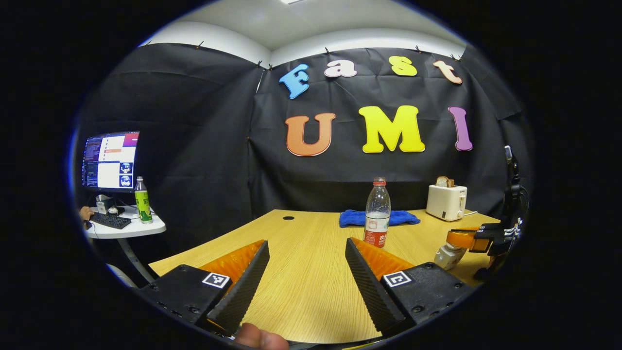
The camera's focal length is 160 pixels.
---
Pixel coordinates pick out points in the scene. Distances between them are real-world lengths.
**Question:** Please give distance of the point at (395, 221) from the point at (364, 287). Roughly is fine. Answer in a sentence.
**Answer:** A straight line from the point at (395, 221) to the point at (364, 287) would be 53 cm long.

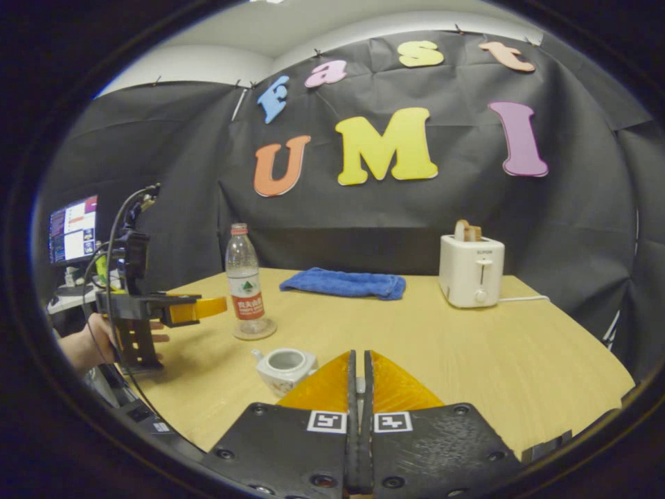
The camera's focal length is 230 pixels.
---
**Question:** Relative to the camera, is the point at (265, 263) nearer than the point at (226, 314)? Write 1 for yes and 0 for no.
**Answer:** 0

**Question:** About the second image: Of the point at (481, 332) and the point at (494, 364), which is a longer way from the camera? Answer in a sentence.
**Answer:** Comparing how far the point at (481, 332) and the point at (494, 364) are from the camera, the farther is the point at (481, 332).

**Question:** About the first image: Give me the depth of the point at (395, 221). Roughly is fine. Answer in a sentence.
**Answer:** Seen from the camera, the point at (395, 221) lies at a depth of 51 cm.

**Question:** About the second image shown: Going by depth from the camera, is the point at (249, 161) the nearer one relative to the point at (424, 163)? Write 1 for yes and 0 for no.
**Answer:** 0

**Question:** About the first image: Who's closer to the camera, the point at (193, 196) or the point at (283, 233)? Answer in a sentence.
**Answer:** Of the point at (193, 196) and the point at (283, 233), the camera is closer to the point at (283, 233).

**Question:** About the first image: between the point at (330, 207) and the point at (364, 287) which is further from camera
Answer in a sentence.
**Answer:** Of the point at (330, 207) and the point at (364, 287), the one farther from the camera is the point at (330, 207).

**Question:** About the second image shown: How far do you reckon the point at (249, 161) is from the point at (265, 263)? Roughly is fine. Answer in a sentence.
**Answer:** The distance separating the point at (249, 161) and the point at (265, 263) is roughly 61 cm.

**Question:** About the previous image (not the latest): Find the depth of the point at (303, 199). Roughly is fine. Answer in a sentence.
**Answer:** Relative to the camera, the point at (303, 199) sits at a depth of 81 cm.

